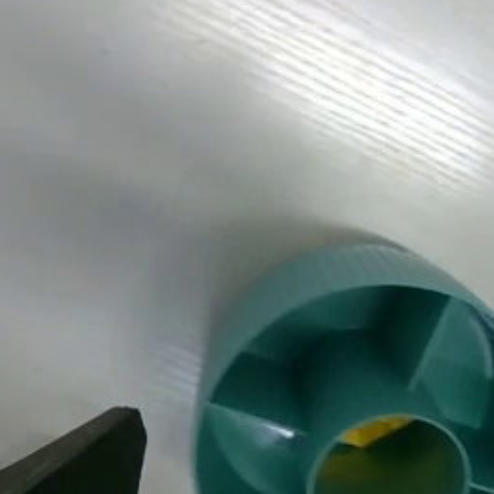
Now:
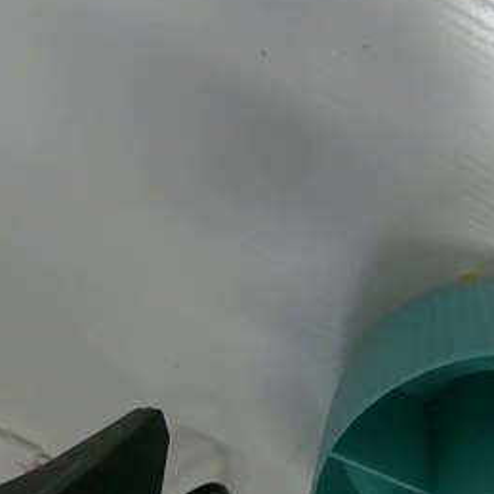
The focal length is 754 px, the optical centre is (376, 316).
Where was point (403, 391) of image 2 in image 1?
[266, 358]
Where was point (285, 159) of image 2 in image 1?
[128, 148]
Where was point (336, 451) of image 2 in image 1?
[212, 401]
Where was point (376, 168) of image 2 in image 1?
[217, 151]
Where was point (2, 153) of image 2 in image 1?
out of view
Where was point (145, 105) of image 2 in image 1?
out of view
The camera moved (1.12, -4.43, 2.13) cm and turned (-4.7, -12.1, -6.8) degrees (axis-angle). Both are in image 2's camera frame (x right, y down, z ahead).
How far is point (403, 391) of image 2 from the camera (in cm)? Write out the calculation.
In image 1: (266, 358)
Lens distortion: small
Without the rotation = (266, 358) rotated by (4.7, 12.1, 6.8) degrees = (425, 292)
Parallax in y = 292 − 391 = -99 px
Pixels from centre = 292 − 316 = -24 px
Depth = (focal length × move down − pixels from centre × move ahead) / parallax = (754 × (-4.43) − (-24) × 2.13) / (-99) = (-3340.22 − (-51.12)) / (-99) = -3289.1 / (-99) = 33.2 cm
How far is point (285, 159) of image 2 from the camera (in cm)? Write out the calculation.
In image 1: (128, 148)
Lens distortion: small
Without the rotation = (128, 148) rotated by (4.7, 12.1, 6.8) degrees = (316, 72)
Parallax in y = 72 − 159 = -87 px
Pixels from centre = 72 − 316 = -244 px
Depth = (focal length × move down − pixels from centre × move ahead) / parallax = (754 × (-4.43) − (-244) × 2.13) / (-87) = (-3340.22 − (-519.72)) / (-87) = -2820.5 / (-87) = 32.4 cm
